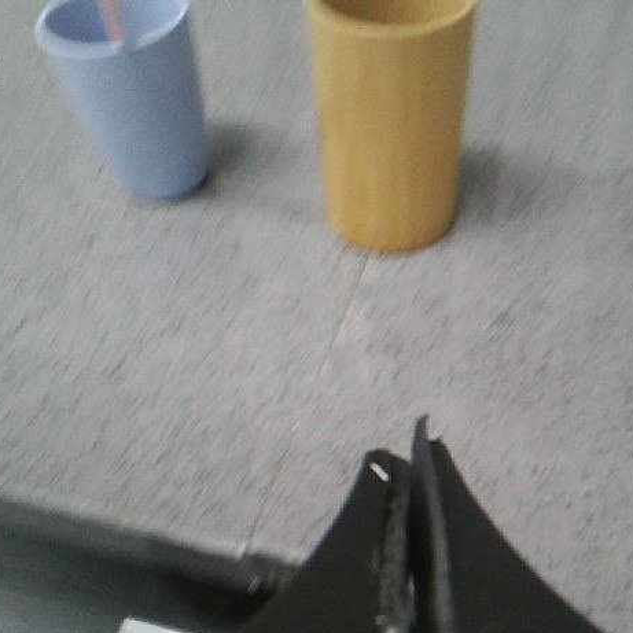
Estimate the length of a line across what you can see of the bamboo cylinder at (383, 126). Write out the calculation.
Actual span ≈ 7.4 cm
Endpoints: (320, 126), (462, 126)
Span in pixels = 462 - 320 = 142 px
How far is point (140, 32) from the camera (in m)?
0.404
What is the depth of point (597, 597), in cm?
26.5
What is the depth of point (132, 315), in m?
0.367
